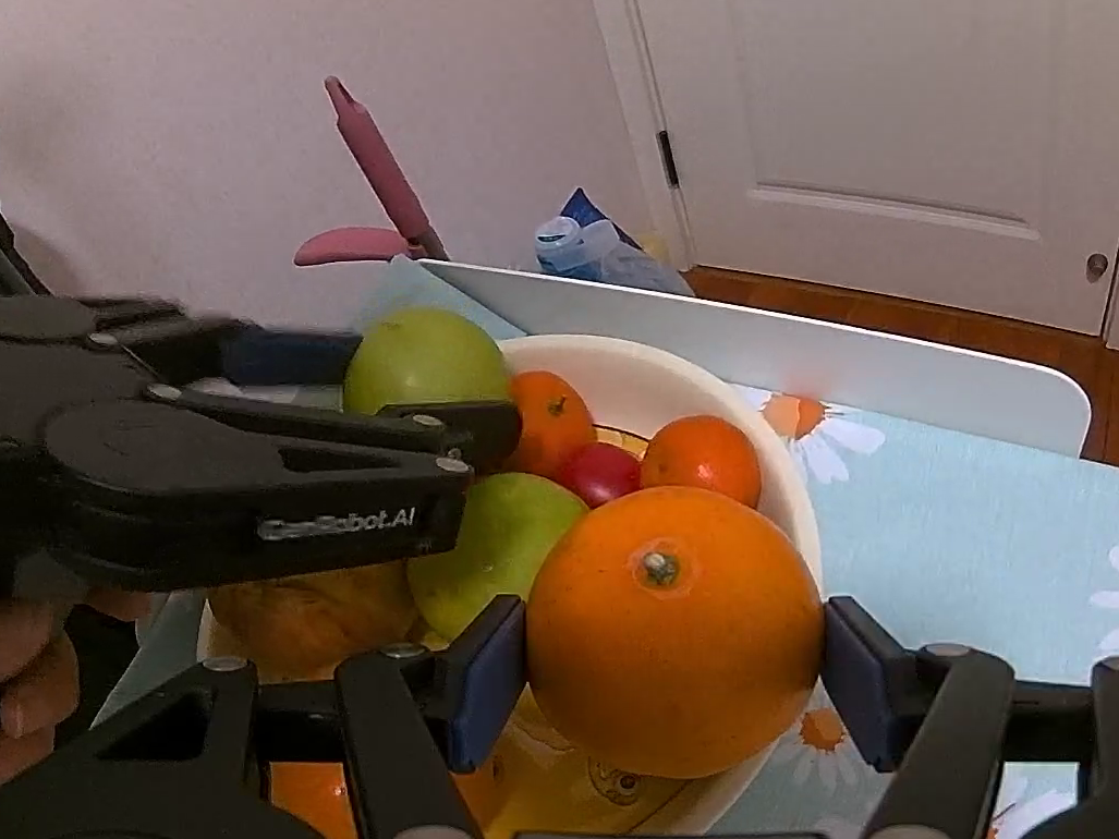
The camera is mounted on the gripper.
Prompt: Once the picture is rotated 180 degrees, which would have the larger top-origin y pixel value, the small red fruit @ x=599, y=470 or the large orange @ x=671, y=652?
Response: The small red fruit

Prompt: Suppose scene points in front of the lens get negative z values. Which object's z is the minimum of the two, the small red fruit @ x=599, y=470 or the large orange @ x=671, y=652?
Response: The small red fruit

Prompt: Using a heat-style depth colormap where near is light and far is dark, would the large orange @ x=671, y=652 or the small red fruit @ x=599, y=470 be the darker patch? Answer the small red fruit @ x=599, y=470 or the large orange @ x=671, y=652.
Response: The small red fruit

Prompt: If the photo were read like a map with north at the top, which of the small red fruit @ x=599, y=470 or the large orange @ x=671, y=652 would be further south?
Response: The large orange

